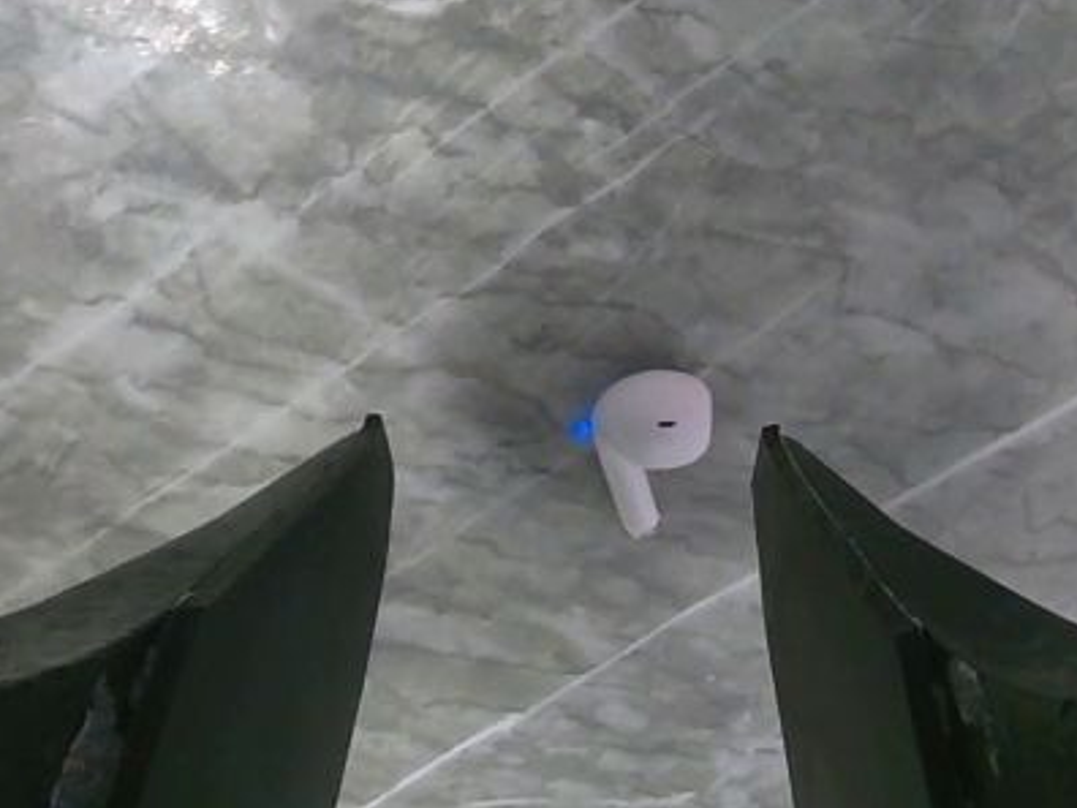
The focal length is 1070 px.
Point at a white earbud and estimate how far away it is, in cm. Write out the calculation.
Location: (654, 414)
Edges: (595, 412), (680, 466)
Size in the image = sqrt((680 - 595)**2 + (466 - 412)**2) = 101 px
Actual size ~ 1.6 cm
Distance from the camera = focal length * actual size / size in the image = 1070 * 1.6 / 101 = 17.0 cm
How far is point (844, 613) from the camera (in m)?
0.092
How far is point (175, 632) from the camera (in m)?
0.081
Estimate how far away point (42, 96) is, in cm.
14.7
